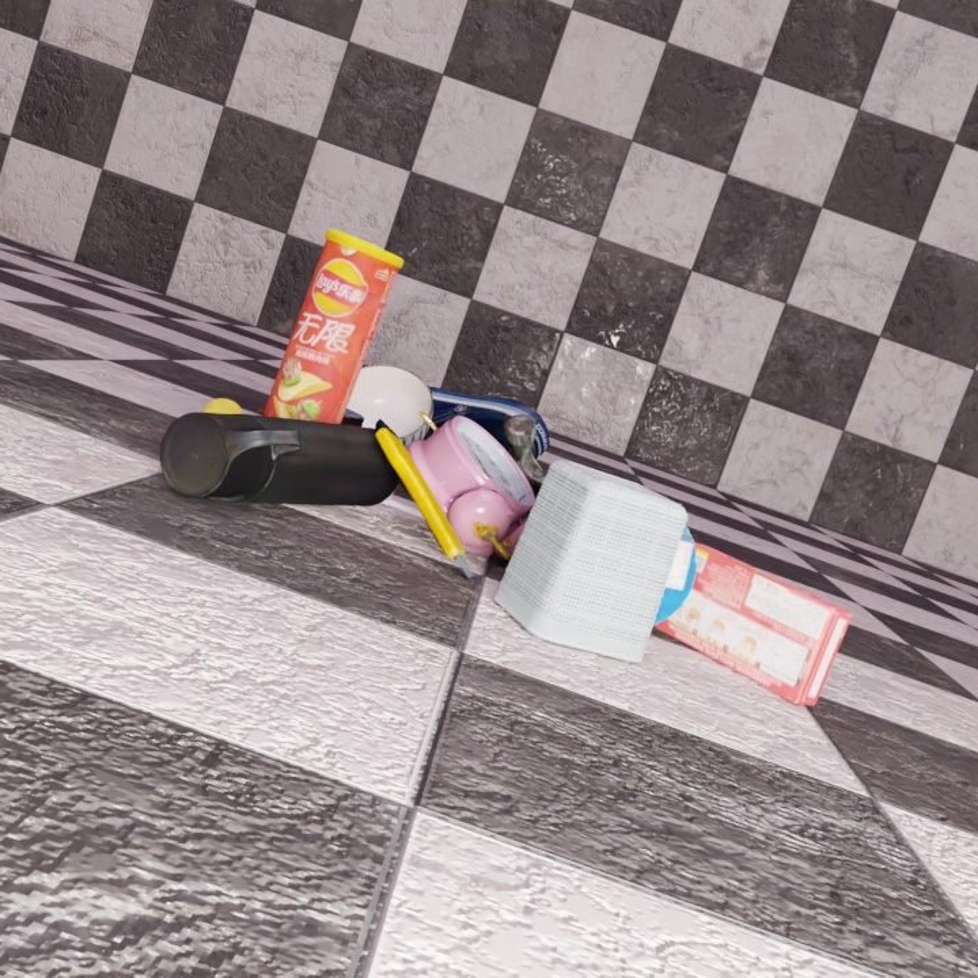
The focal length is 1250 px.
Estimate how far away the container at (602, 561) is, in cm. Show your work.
Opposite edges: (621, 477), (563, 646)
Physical size parallel to the image plane ≈ 12.2 cm
Size in the image = sqrt((621 - 563)^2 + (646 - 477)^2) = 179 px
Depth = focal length * physical size / size in the image = 1250 * 12.2 / 179 = 85.2 cm
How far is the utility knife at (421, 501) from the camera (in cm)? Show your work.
Opposite edges: (379, 424), (470, 577)
Physical size parallel to the image plane ≈ 13.9 cm
Size in the image = sqrt((470 - 379)^2 + (577 - 424)^2) = 178 px
Depth = focal length * physical size / size in the image = 1250 * 13.9 / 178 = 97.6 cm
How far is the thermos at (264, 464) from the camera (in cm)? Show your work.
Opposite edges: (160, 455), (397, 475)
Physical size parallel to the image plane ≈ 18.2 cm
Size in the image = sqrt((397 - 160)^2 + (475 - 455)^2) = 238 px
Depth = focal length * physical size / size in the image = 1250 * 18.2 / 238 = 95.6 cm
